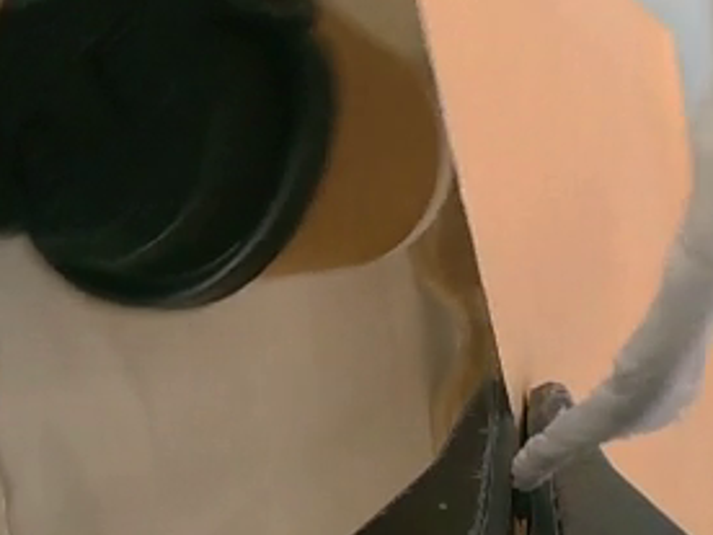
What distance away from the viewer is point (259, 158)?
0.691 feet

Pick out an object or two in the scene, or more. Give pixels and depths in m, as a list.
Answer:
- held cup (171, 153): 0.207 m

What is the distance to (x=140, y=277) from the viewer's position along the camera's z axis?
221 mm

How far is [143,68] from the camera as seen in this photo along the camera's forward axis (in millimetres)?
209

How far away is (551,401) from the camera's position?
0.430 ft

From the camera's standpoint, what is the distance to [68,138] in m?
0.219

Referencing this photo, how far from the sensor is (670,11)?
42.9cm

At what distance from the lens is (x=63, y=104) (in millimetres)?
219

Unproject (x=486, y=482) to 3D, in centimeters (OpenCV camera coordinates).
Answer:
(1.3, 2.2, 10.2)

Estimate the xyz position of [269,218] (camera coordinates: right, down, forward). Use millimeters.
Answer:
(-17, -11, 214)

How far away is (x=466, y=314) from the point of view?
1.409 ft
